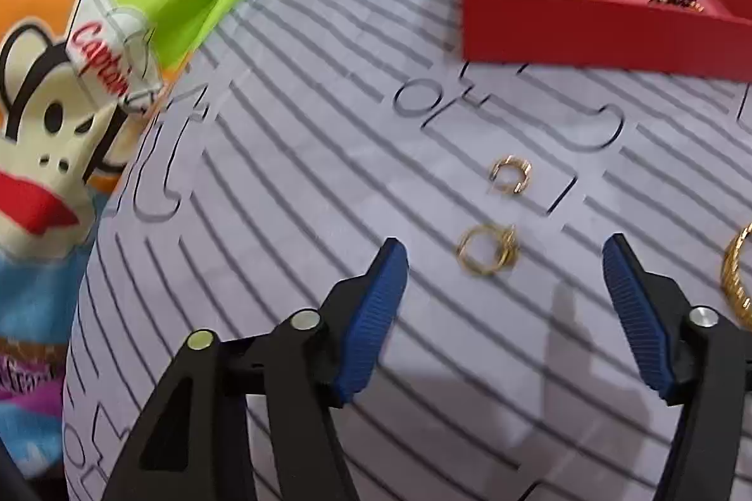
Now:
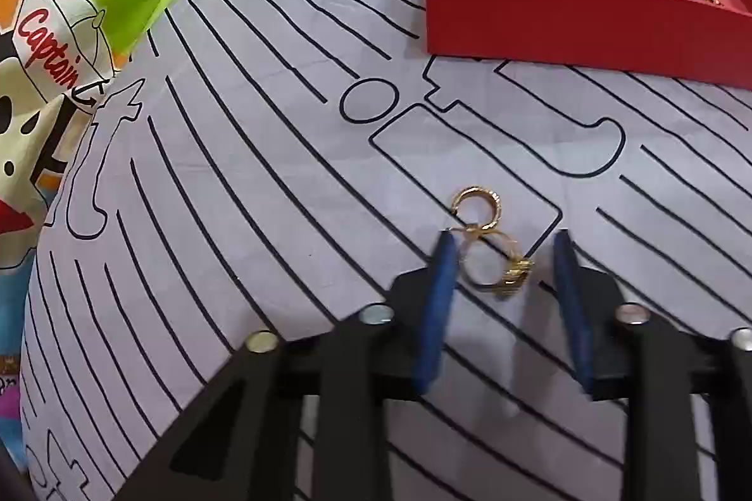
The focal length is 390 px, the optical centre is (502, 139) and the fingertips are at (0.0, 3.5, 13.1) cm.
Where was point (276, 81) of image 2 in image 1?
[335, 85]
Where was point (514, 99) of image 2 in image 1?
[533, 93]
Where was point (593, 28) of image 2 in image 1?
[594, 36]
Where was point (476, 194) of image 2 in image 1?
[509, 164]
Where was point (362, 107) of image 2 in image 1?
[413, 103]
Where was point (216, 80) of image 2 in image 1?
[280, 84]
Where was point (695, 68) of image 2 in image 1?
[684, 65]
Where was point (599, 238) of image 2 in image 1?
[607, 197]
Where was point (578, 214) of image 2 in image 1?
[589, 178]
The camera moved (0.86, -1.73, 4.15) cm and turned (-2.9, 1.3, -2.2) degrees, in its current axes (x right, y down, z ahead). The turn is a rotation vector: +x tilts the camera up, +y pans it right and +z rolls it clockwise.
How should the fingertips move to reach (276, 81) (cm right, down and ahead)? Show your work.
Same point in image 1: (335, 85)
Lens distortion: too large to triangulate
Depth ≈ 15.8 cm
Right of the camera ≈ -10.5 cm
Down from the camera ≈ -2.7 cm
From the fingertips = (right, down, depth) - fingertips = (-10.5, -2.7, 15.8) - (0.0, 3.5, 13.1) = (-10.5, -6.2, 2.7) cm
Between the fingers? no
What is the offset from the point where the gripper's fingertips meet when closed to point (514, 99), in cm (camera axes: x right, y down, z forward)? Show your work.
Same point in image 1: (533, 93)
Lens distortion: small
With the camera's turn undone = (533, 93) rotated by (2.9, -1.3, 2.2) degrees = (526, 74)
Shift in y = 74 - 99 = -25 px
Pixels from centre = 74 - 139 = -65 px
Depth = (focal length · move down - pixels from centre · move ahead) / shift = (390 · (-1.73) - (-65) · 4.15) / (-25) = (-674.7 - (-269.75)) / (-25) = -404.95 / (-25) = 16.2 cm
Right of the camera = (x - centre x) · depth / focal length = (514 - 502) · 16.2 / 390 = 0.5 cm
Down from the camera = (y - centre y) · depth / focal length = (99 - 139) · 16.2 / 390 = -1.7 cm
From the fingertips = (right, down, depth) - fingertips = (0.5, -1.7, 16.2) - (0.0, 3.5, 13.1) = (0.5, -5.2, 3.1) cm
Between the fingers? no
